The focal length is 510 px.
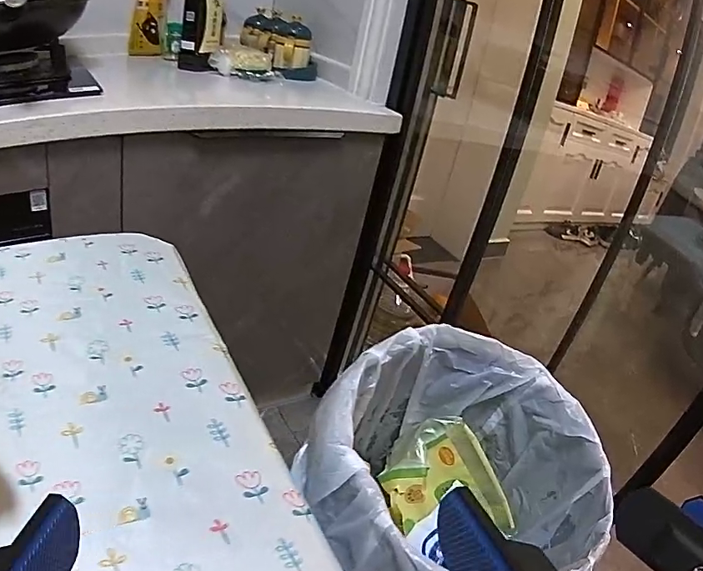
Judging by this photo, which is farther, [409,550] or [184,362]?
[184,362]

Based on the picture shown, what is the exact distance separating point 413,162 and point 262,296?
0.43 meters

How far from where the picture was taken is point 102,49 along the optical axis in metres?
1.07

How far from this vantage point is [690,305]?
608 millimetres

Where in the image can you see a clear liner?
(544,443)

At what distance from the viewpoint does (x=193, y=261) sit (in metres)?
0.91

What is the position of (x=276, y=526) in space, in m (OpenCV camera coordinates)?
(-0.039, 0.136, 0.266)

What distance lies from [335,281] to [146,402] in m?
0.85

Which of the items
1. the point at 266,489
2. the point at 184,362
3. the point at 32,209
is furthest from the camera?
the point at 32,209

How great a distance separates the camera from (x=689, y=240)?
59.8cm

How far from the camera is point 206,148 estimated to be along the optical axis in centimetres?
80.3

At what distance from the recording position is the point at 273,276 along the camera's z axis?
104.1cm

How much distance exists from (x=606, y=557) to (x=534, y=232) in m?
1.01

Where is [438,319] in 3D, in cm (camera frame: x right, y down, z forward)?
(17.7, 6.6, 103.3)

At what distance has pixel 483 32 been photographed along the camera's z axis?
87.8 centimetres

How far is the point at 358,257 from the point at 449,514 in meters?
1.06

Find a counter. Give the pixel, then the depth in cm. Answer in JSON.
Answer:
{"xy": [170, 103], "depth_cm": 73.2}

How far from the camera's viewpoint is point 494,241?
3.027 ft

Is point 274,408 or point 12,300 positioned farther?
point 274,408

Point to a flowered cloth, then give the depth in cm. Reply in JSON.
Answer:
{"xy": [170, 562], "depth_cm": 22.9}
